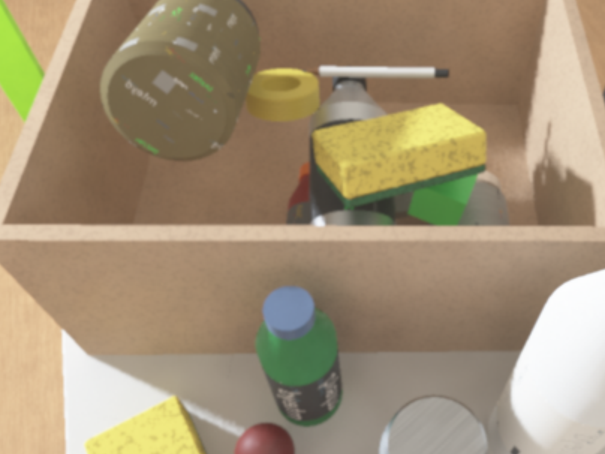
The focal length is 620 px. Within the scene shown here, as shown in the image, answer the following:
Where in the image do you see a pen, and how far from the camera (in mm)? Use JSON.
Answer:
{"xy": [381, 72], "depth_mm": 528}

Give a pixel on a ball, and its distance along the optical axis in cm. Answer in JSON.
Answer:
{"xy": [264, 453], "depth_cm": 44.0}

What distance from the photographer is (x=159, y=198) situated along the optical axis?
0.63 m

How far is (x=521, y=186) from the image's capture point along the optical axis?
0.60 meters

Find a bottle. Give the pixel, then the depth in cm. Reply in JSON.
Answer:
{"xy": [300, 357], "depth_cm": 39.5}

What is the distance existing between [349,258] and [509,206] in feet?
0.84

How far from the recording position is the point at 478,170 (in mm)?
430

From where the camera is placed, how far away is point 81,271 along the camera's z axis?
16.90 inches

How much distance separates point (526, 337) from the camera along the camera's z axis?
481 millimetres

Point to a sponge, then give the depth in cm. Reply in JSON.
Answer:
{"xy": [399, 153], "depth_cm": 40.8}

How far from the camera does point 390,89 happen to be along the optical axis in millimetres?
660

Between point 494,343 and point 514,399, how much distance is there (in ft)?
0.39

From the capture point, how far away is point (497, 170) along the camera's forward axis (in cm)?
61.1

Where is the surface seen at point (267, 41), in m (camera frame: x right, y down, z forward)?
(-0.032, -0.180, 0.625)

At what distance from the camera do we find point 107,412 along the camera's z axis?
0.51m

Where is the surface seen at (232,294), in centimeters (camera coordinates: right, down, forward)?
(-4.6, 4.7, 44.4)

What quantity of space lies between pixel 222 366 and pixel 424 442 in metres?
0.21
